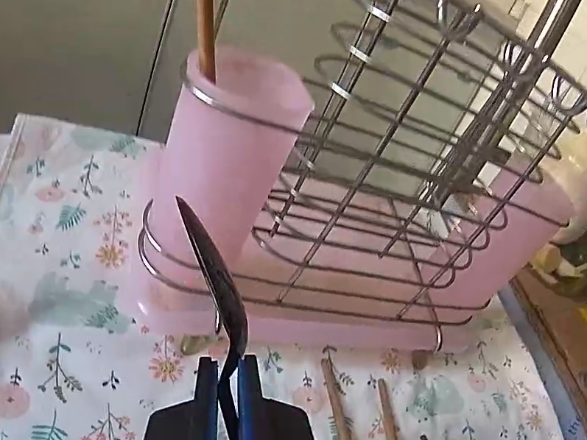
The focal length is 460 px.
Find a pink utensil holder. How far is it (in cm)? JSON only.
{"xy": [222, 161], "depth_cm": 20.0}
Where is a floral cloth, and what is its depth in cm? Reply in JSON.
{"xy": [42, 380], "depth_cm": 23.3}
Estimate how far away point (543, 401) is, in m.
0.33
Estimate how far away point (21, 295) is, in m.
0.26
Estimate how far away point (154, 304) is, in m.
0.26
